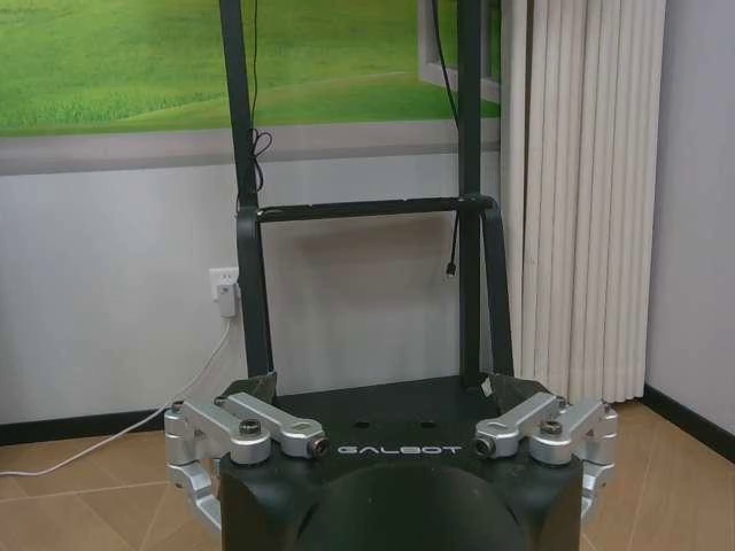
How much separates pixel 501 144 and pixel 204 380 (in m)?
0.981

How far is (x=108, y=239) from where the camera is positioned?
1.104 meters

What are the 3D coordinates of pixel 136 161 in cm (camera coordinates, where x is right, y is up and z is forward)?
(-54.1, 28.1, 107.3)

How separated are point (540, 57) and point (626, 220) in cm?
44.3

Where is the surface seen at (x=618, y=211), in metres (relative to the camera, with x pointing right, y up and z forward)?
(0.625, 0.162, 1.088)

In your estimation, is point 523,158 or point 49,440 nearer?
point 523,158

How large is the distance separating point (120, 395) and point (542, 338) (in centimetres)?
111.4

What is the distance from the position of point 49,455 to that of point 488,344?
3.812 ft

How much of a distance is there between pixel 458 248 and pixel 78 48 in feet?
3.268

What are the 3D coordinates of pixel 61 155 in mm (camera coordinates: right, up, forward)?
(-706, 289, 1051)

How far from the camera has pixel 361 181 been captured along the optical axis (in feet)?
3.774

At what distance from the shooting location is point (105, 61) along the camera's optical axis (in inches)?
40.17

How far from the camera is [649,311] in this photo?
1183mm

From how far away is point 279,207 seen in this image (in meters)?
0.899

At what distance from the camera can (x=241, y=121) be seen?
955 millimetres

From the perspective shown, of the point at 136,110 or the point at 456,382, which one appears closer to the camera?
the point at 136,110

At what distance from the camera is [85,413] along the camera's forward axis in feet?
3.910

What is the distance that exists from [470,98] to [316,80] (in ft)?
1.208

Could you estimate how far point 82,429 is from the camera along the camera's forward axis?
1190mm

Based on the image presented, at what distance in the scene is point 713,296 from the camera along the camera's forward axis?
3.276 ft
